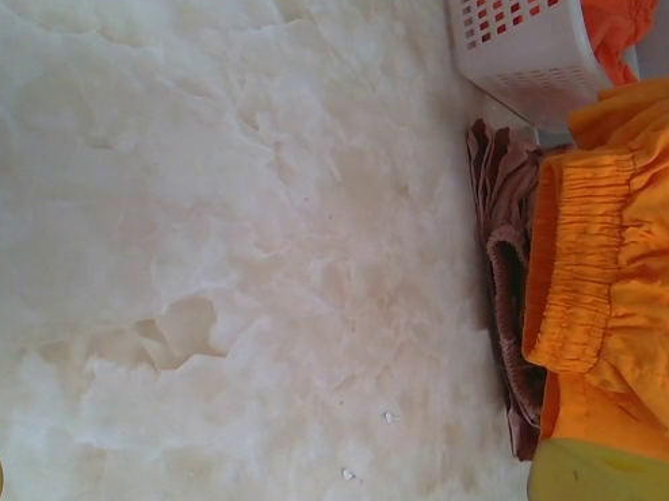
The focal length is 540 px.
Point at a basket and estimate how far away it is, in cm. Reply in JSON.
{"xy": [520, 39], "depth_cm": 41.4}
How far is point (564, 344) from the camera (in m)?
0.371
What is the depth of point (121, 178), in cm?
19.7
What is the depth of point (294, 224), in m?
0.270
